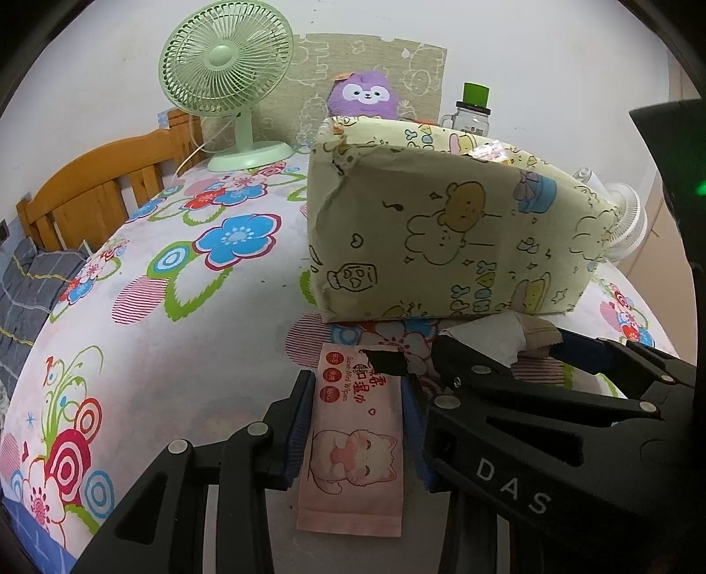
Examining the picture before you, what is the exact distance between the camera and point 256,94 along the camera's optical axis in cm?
30.4

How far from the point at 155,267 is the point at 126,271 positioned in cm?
3.8

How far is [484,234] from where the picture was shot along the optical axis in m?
0.11

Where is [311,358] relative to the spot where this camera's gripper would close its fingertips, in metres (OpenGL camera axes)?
(-0.023, 0.008, -0.011)

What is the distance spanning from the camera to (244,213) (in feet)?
0.87

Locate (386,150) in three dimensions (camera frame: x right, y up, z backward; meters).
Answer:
(0.011, 0.056, -0.085)

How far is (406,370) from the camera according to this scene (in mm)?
124

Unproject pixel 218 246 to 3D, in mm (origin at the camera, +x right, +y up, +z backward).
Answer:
(-123, 56, -217)

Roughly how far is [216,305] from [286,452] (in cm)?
13.0

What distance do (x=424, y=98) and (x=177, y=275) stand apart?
0.61m

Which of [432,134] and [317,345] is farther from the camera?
[432,134]

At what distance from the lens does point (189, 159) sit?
46.8cm

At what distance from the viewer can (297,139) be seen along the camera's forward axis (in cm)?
52.7

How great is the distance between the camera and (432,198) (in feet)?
0.33

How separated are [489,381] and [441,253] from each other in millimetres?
67

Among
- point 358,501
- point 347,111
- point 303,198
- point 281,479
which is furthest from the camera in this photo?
point 347,111

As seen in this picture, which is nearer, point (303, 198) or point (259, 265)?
point (259, 265)

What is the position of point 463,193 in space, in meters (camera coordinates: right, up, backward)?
(0.044, 0.046, -0.097)

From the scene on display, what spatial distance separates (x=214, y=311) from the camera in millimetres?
162

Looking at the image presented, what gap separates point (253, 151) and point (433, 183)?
0.46m

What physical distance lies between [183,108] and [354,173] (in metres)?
0.42

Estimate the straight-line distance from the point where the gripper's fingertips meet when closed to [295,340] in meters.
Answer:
0.04

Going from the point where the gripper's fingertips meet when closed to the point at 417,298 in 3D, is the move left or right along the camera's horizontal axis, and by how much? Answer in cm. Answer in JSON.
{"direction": "right", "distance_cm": 3.3}

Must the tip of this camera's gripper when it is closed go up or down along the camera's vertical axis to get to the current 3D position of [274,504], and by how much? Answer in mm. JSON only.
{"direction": "down", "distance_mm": 46}

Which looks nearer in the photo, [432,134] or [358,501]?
[358,501]

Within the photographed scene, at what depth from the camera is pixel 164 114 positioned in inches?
15.63

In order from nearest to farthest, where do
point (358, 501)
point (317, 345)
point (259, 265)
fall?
point (358, 501)
point (317, 345)
point (259, 265)
